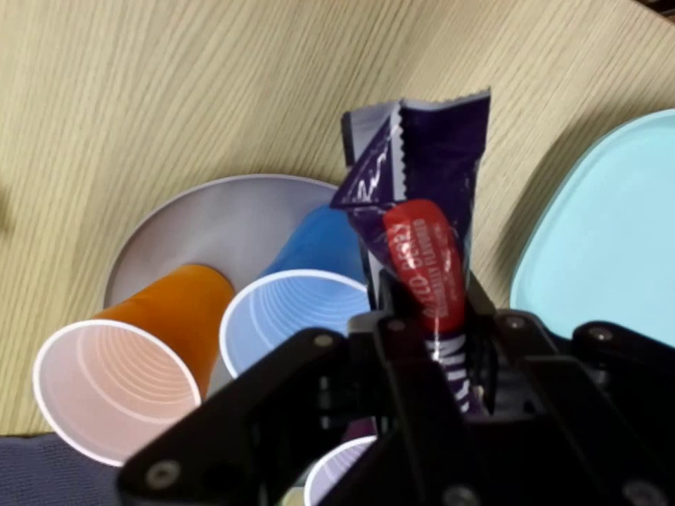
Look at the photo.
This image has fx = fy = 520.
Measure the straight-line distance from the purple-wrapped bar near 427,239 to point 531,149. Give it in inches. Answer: 9.0 in
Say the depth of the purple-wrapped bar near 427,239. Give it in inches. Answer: 5.2 in
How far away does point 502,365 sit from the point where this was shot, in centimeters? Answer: 11.9 cm
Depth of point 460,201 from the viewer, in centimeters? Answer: 13.6 cm
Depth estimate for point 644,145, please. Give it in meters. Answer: 0.323 m
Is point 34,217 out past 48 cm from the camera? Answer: no
